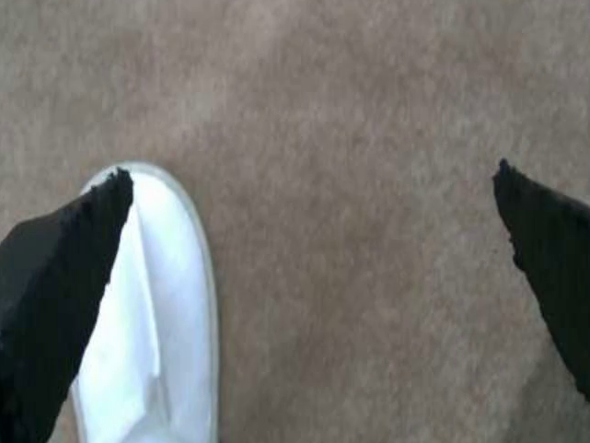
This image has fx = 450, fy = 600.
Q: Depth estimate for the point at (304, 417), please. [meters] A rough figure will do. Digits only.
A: 0.37
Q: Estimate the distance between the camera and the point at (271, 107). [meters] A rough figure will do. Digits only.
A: 0.40
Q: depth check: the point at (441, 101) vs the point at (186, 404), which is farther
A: point at (441, 101)
